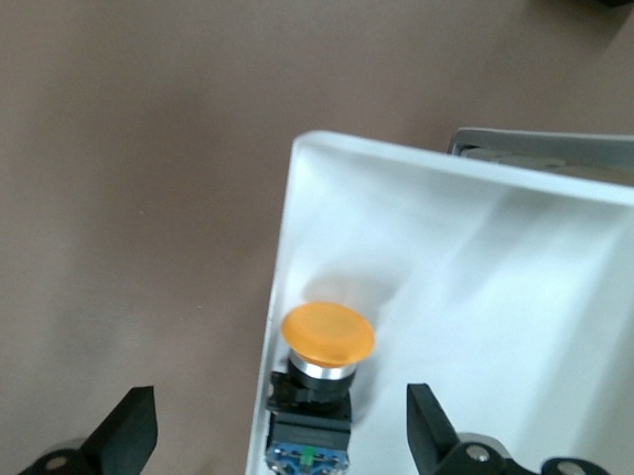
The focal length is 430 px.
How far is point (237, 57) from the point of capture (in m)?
0.358

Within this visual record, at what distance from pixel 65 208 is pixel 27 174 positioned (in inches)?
1.75

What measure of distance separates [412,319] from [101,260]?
333mm

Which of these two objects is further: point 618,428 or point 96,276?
point 96,276

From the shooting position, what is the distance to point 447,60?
36.0 centimetres

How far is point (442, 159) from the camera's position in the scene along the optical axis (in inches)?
6.15

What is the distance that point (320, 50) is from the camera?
0.357 meters

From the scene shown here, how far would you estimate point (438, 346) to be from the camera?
0.675ft

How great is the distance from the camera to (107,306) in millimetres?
429

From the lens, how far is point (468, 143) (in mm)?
350

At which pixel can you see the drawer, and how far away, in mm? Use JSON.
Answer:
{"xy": [483, 303], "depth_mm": 198}

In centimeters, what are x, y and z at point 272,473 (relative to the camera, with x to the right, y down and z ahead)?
(-2.3, 12.1, 21.7)

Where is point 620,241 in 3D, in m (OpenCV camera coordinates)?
(0.130, 0.002, 0.184)

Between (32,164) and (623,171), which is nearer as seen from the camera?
(623,171)

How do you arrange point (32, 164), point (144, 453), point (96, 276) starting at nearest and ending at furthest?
point (144, 453), point (32, 164), point (96, 276)

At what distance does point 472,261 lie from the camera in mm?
191

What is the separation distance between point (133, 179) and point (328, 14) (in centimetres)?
22.3

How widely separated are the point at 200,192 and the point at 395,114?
189 mm

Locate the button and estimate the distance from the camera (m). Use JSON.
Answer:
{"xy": [315, 396], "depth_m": 0.187}
